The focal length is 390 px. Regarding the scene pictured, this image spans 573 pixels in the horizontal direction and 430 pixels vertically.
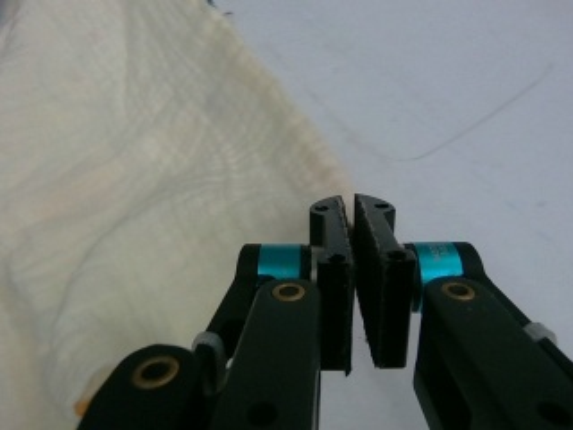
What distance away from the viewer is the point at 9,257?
0.192 m

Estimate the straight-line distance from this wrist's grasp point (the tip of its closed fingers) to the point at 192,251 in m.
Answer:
0.098

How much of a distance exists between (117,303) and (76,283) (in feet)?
0.074

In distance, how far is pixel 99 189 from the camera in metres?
0.209

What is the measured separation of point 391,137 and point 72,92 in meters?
0.190

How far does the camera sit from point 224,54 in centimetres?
22.9

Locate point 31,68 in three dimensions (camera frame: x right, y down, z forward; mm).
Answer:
(-157, -90, 247)

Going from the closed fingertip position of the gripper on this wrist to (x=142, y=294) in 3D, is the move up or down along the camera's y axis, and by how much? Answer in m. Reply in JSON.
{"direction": "down", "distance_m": 0.030}

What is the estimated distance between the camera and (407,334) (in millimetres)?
81

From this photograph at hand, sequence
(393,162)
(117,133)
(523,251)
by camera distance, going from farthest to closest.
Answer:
1. (117,133)
2. (393,162)
3. (523,251)

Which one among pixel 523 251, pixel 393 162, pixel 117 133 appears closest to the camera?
pixel 523 251

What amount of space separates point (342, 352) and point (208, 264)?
0.115 m

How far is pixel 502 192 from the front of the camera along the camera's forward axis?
191 millimetres

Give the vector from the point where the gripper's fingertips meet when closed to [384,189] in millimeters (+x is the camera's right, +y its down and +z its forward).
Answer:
(35, -20, 85)

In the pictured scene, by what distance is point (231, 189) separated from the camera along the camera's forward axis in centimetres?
19.9

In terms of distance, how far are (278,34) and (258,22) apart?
1.9cm

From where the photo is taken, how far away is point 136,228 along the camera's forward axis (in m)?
0.196

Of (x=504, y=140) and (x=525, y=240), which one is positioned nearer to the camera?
(x=525, y=240)

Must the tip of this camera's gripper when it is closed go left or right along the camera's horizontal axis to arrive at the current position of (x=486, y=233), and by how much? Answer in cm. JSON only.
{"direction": "right", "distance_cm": 8.1}

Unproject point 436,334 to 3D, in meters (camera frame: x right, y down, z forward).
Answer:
(0.025, 0.020, 0.064)

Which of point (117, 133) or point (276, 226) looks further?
point (117, 133)

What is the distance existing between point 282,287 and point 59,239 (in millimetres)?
166

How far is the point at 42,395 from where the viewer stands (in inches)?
6.51

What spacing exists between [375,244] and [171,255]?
5.07 inches

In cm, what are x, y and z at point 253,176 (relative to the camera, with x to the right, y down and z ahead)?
(-1.7, -2.0, 20.0)

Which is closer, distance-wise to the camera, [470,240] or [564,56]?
[470,240]

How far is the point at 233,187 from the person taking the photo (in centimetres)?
19.9
